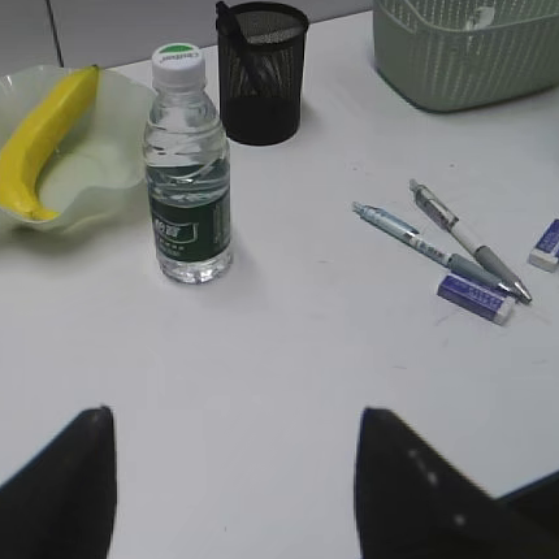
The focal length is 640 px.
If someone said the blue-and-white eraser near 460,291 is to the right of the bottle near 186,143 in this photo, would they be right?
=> yes
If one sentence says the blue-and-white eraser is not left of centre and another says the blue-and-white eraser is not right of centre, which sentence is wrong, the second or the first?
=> the second
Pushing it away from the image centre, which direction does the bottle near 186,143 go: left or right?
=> left
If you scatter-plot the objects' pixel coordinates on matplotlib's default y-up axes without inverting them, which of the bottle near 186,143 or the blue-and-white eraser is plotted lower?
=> the bottle
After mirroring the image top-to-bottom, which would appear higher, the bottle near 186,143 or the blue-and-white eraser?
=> the blue-and-white eraser
